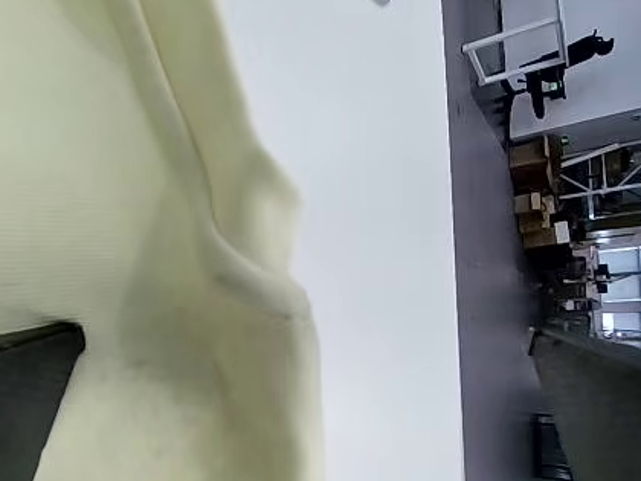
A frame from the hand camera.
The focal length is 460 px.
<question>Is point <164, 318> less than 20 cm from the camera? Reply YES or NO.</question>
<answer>YES.</answer>
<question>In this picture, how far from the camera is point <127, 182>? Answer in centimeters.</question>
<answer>About 11 cm.</answer>
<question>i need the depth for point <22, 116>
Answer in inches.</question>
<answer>About 4 in.</answer>
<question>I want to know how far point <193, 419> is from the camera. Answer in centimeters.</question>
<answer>About 11 cm.</answer>
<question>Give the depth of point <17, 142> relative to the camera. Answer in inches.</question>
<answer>About 4 in.</answer>
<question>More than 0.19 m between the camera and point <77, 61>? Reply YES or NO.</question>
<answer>NO.</answer>
